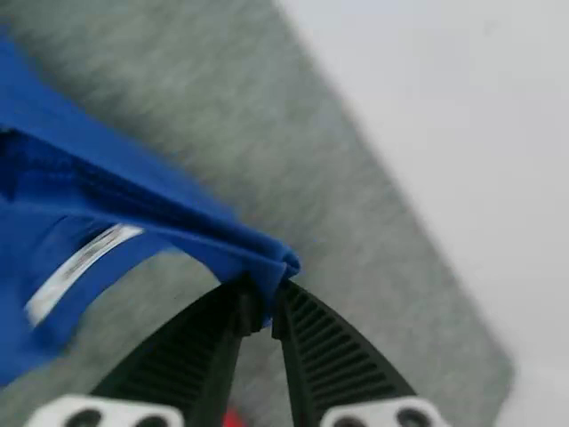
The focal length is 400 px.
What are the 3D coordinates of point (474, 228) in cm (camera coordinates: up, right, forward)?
(-1.4, 17.4, 38.6)

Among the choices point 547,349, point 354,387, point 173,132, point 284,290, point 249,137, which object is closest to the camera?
point 354,387

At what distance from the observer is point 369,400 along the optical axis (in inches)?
3.14

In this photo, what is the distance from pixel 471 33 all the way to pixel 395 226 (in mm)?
176

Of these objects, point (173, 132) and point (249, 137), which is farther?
point (249, 137)

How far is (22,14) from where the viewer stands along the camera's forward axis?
0.205 metres

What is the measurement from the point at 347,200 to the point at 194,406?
0.909 feet

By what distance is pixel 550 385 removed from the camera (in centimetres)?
48.8

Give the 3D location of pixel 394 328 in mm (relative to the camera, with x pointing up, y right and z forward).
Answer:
(-107, 95, 375)

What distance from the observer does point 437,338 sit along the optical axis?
0.415m

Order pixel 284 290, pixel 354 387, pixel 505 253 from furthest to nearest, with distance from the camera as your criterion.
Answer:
pixel 505 253
pixel 284 290
pixel 354 387

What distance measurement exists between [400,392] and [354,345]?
0.055 ft

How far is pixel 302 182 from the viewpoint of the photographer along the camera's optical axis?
313 millimetres

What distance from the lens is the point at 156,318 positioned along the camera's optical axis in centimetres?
24.3

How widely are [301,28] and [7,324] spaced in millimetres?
278

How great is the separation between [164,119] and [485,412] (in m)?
0.476

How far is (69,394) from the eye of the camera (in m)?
0.215

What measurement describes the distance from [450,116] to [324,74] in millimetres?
107

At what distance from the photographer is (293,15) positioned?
0.315 metres

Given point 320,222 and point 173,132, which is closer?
point 173,132

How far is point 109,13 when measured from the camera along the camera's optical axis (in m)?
0.231

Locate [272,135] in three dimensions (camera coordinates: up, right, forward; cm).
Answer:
(5.8, -1.5, 29.7)

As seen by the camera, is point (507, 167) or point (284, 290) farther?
point (507, 167)
